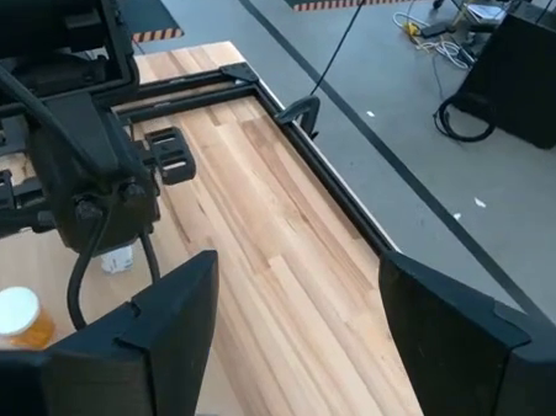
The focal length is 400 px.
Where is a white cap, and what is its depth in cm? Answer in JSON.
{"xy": [12, 309], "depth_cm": 36.1}
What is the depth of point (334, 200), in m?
0.650
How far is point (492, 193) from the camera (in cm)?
191.2
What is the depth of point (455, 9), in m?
3.018
